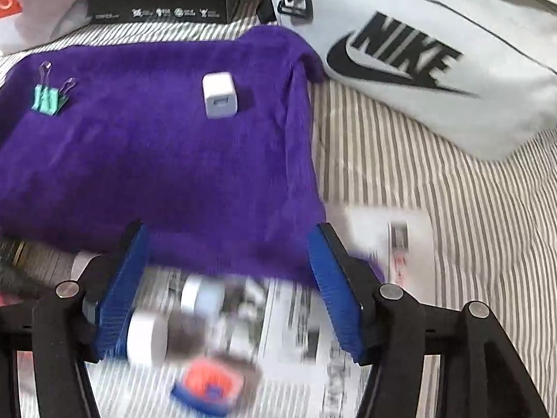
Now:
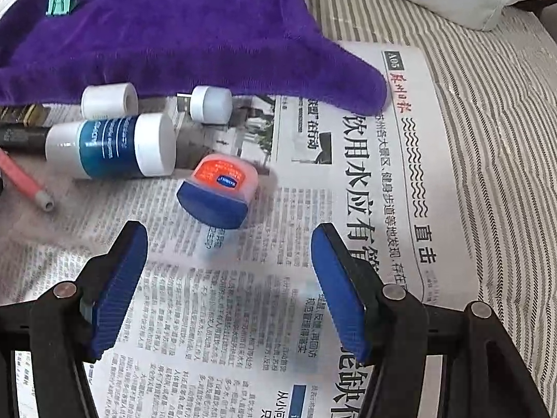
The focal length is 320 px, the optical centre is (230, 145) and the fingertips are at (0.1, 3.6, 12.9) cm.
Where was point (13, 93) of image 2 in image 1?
[0, 225]
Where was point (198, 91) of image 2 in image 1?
[191, 285]
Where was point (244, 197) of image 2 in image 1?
[229, 403]
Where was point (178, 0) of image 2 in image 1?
[172, 126]
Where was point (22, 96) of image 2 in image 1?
[10, 231]
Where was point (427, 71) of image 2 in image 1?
[432, 246]
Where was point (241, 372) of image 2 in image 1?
out of view
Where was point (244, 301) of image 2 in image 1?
out of view
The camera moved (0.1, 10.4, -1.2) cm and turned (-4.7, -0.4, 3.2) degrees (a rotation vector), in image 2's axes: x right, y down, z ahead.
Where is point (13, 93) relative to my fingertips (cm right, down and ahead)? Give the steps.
In image 1: (0, 225)
Lens distortion: too large to triangulate
Depth ≈ 22.8 cm
Right of the camera ≈ -18.8 cm
Down from the camera ≈ -4.6 cm
From the fingertips = (right, down, depth) - fingertips = (-18.8, -4.6, 22.8) - (0.1, 3.6, 12.9) = (-18.9, -8.2, 9.9) cm
Is that point where the fingertips would close? no
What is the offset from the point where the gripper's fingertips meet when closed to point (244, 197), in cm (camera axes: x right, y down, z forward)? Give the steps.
In image 1: (229, 403)
Lens distortion: too large to triangulate
Depth ≈ 15.4 cm
Right of the camera = (x - centre x) × depth / focal length = (244 - 230) × 15.4 / 320 = 0.7 cm
Down from the camera = (y - centre y) × depth / focal length = (197 - 145) × 15.4 / 320 = 2.5 cm
From the fingertips = (right, down, depth) - fingertips = (0.7, 2.5, 15.4) - (0.1, 3.6, 12.9) = (0.6, -1.1, 2.5) cm
Is that point where the fingertips would close? no
